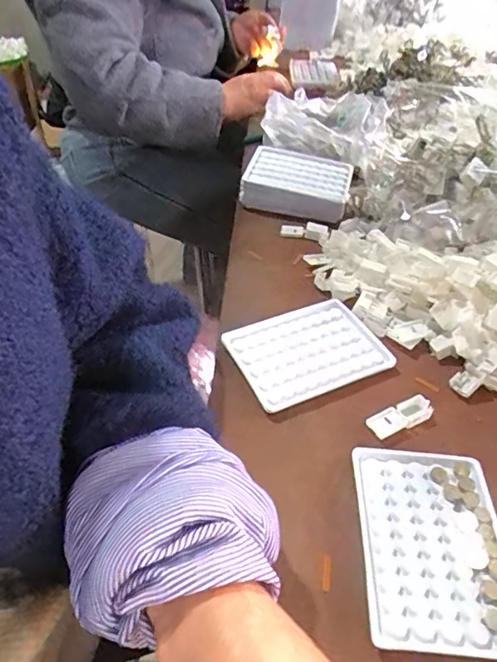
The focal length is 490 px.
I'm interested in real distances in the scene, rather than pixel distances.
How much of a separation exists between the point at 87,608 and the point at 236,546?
8.4 centimetres

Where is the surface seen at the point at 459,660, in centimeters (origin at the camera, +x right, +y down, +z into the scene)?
(11.8, 18.5, 27.4)

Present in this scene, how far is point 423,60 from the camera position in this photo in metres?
0.854

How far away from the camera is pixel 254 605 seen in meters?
0.212

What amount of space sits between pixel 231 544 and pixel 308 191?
19.20 inches

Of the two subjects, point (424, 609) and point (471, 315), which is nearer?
point (424, 609)

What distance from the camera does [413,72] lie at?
90.3cm

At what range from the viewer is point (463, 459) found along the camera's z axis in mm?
363

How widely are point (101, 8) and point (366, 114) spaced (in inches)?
17.18

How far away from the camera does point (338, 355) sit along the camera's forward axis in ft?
1.455

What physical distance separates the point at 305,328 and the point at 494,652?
0.277m

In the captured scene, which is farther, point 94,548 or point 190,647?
point 94,548

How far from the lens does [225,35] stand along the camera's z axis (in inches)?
40.53

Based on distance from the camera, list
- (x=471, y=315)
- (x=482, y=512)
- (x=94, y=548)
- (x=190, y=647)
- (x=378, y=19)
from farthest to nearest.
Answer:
(x=378, y=19), (x=471, y=315), (x=482, y=512), (x=94, y=548), (x=190, y=647)

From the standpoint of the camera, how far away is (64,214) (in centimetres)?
30.2

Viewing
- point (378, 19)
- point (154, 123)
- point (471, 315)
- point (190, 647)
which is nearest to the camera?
point (190, 647)

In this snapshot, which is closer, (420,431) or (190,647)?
(190,647)

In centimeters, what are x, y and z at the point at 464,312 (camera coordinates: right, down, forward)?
(19.7, -1.7, 44.4)

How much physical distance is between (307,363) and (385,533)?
0.512 ft

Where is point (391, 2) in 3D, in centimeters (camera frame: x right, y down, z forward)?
(34.9, -80.2, 118.7)

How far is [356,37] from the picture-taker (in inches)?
49.22

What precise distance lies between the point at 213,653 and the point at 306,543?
13.6 cm

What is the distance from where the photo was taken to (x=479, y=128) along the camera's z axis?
53.1cm
